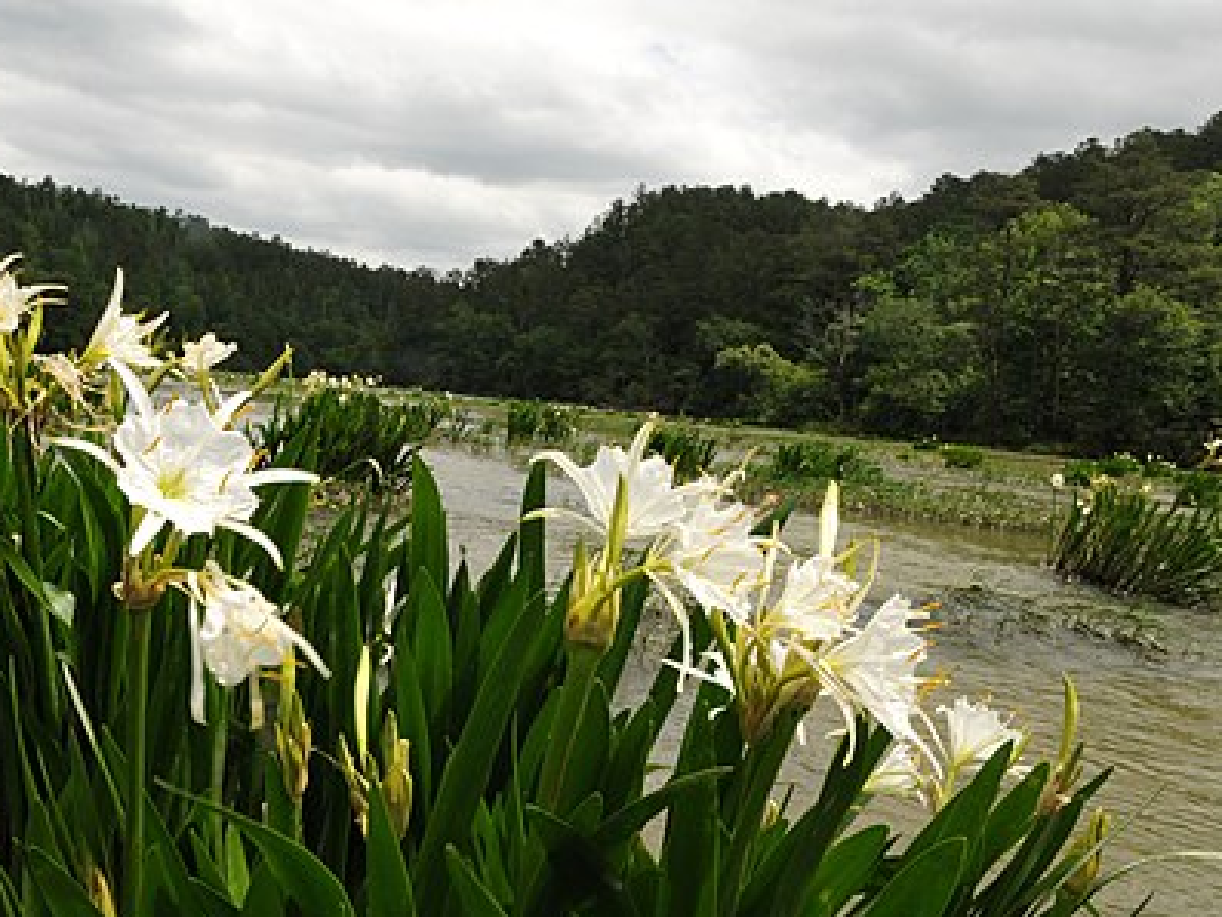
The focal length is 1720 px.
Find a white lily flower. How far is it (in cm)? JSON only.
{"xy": [186, 469], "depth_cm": 116.7}
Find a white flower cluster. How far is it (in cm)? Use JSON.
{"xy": [771, 607], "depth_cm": 118.0}
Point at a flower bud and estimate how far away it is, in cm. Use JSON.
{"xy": [398, 776], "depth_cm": 124.8}
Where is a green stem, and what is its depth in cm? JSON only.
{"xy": [136, 761], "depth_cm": 127.1}
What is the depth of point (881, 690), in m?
1.112
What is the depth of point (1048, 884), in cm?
140.4
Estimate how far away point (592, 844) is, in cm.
123.1
